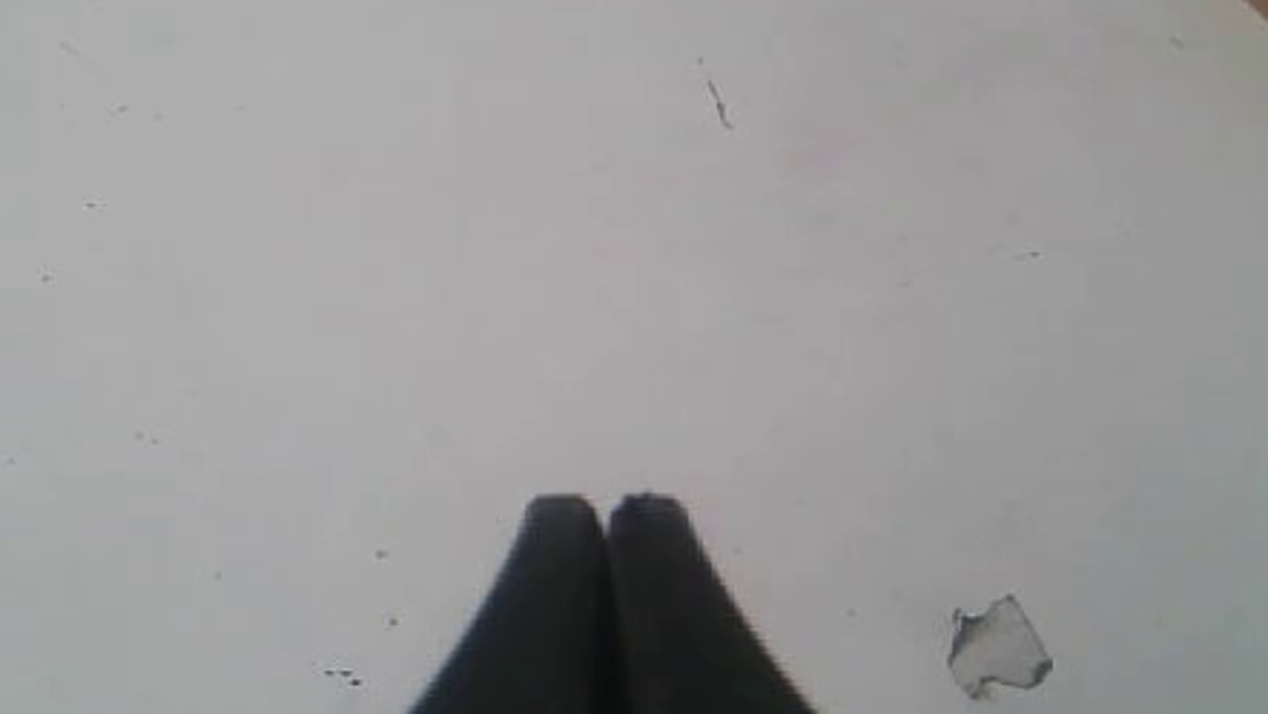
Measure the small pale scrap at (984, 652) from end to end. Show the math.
True size ≈ 1.9 cm
Endpoints: (948, 664), (1035, 636)
Size in the image = √((1035 - 948)² + (664 - 636)²) = 91 px
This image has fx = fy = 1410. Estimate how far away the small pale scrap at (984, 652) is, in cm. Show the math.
Depth = focal length × true size / size in the image = 1410 × 1.9 / 91 = 29.4 cm
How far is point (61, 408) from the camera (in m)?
0.382
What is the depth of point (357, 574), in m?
0.328
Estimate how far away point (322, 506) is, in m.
0.345
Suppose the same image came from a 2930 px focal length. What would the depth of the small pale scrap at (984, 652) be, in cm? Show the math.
Depth = focal length × true size / size in the image = 2930 × 1.9 / 91 = 61.2 cm
